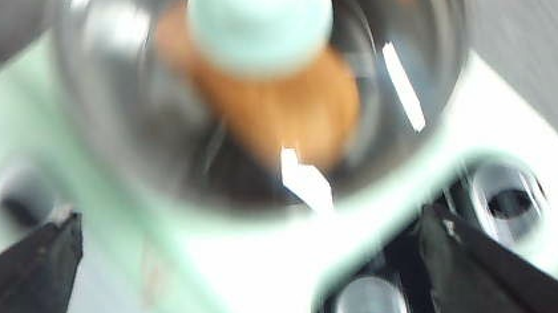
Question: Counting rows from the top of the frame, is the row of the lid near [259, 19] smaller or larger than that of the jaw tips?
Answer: Smaller.

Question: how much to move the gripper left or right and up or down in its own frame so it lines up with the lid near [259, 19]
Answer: Right by 0.1 centimetres / up by 2.3 centimetres.

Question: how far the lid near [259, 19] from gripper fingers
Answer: 8.4 centimetres.

